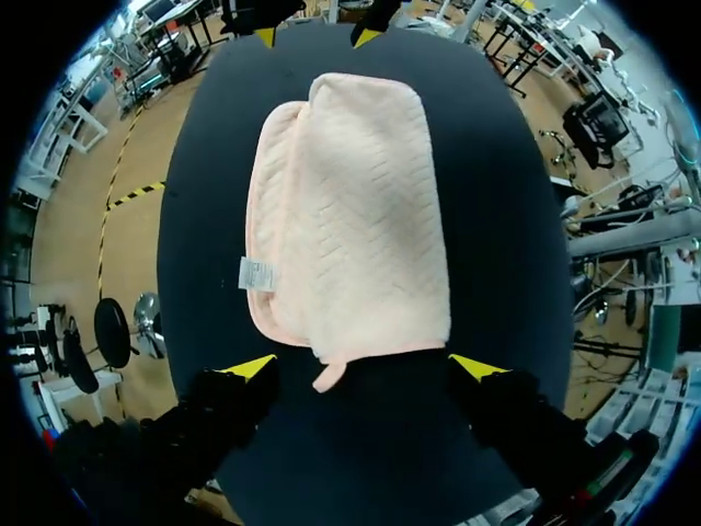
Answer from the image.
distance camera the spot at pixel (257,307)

224 millimetres

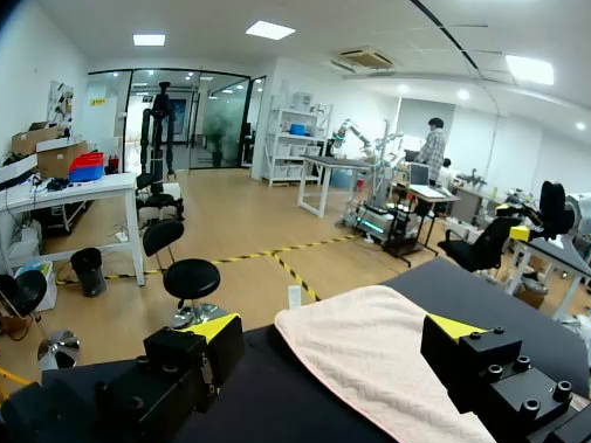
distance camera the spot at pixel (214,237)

2167 millimetres

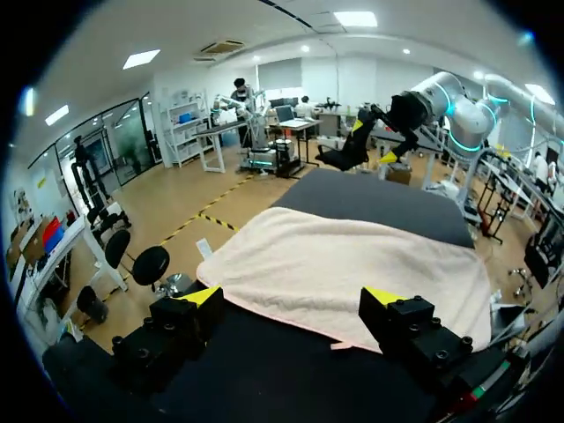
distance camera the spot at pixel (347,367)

215 millimetres

